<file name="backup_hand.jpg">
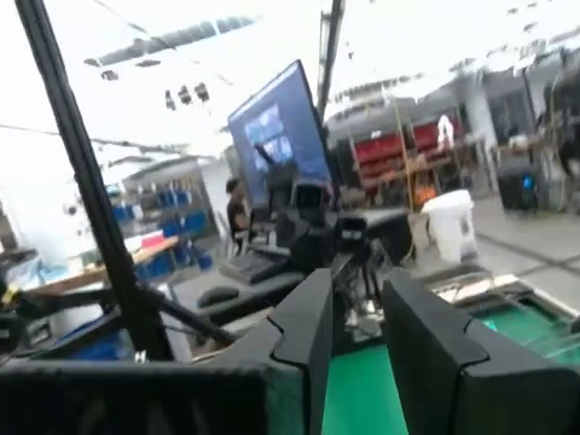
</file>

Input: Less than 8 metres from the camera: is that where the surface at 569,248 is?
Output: Yes.
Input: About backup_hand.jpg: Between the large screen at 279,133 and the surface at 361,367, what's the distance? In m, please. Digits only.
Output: 0.88
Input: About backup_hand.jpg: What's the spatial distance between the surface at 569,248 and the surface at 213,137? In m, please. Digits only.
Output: 4.12
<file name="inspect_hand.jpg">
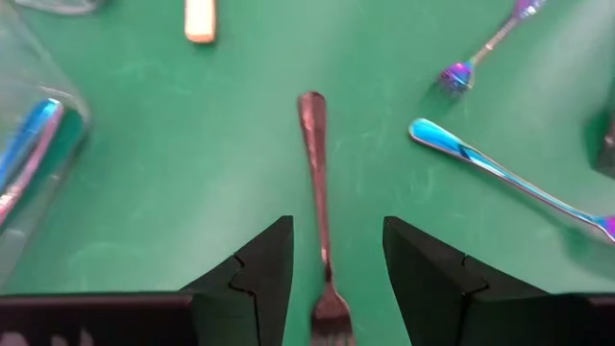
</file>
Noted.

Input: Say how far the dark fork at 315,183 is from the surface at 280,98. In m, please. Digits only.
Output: 0.07
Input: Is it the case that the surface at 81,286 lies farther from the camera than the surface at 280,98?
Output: No.
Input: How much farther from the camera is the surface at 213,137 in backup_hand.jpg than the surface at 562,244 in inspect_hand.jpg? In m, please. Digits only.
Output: 4.95
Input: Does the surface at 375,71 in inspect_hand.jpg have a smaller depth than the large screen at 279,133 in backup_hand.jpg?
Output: Yes.
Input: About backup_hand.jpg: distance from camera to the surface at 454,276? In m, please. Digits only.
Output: 3.20
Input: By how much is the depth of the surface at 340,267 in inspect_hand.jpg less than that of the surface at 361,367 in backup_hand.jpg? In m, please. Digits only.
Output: 0.48
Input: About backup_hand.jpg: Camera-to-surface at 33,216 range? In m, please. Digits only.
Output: 3.86
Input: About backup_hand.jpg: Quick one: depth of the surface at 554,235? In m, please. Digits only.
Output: 3.44
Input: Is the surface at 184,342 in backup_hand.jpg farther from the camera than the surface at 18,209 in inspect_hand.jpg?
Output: Yes.
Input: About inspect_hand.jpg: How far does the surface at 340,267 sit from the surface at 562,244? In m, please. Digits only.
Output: 0.15
